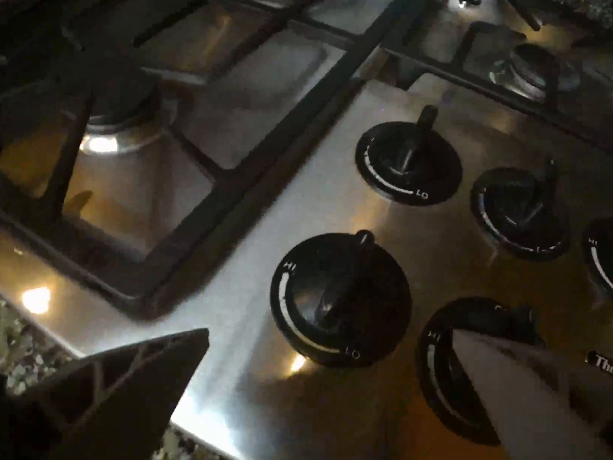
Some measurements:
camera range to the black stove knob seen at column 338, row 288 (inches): 6.8
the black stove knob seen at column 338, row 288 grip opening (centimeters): 6.7
